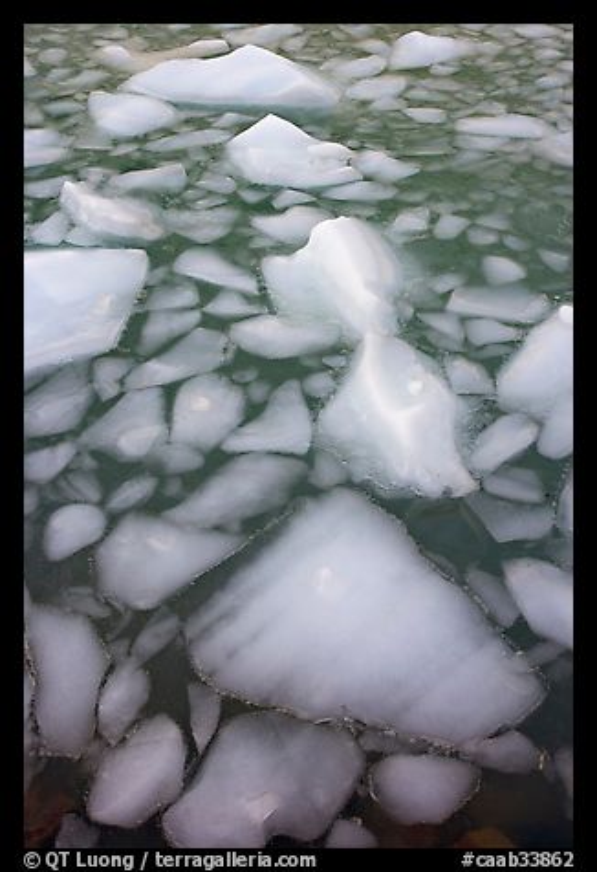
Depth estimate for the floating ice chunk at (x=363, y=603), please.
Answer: 3.69 m
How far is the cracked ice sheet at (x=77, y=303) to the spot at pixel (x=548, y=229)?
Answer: 1.75 m
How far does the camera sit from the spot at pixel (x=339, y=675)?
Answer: 3.59 m
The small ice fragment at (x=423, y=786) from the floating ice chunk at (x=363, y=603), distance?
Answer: 0.54 m
